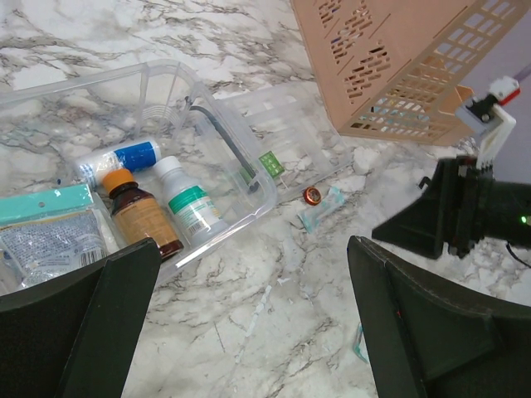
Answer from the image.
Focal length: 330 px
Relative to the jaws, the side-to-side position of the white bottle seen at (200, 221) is 60mm left.
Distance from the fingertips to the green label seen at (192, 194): 195mm.
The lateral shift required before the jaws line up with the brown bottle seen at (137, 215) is 113mm left.
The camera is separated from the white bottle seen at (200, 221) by 324mm.
